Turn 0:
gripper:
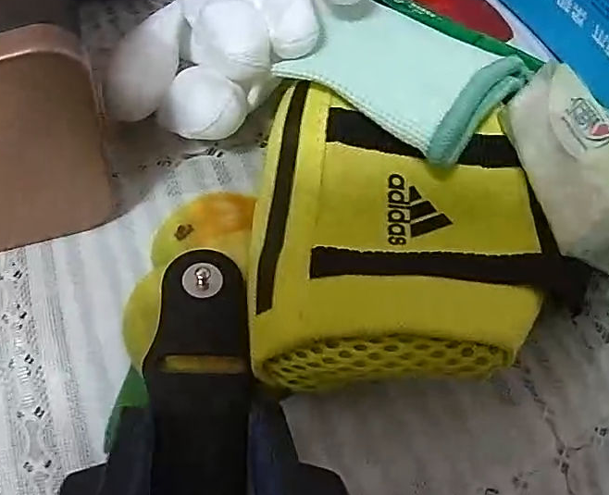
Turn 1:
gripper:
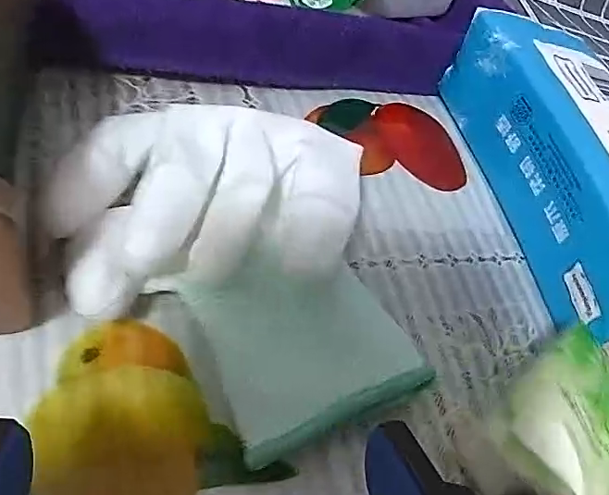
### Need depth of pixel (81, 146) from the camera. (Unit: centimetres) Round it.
17

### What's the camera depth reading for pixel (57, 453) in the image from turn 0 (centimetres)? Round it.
11

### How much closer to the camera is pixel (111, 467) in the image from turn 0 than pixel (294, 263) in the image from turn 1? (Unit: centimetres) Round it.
8

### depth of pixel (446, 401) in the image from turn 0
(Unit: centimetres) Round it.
14

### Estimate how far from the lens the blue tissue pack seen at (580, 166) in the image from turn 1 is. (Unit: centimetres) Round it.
21

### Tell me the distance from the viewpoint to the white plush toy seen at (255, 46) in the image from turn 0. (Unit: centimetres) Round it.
15

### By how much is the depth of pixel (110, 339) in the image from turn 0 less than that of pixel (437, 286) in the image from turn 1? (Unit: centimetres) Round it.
8

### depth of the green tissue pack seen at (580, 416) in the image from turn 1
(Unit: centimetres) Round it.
16

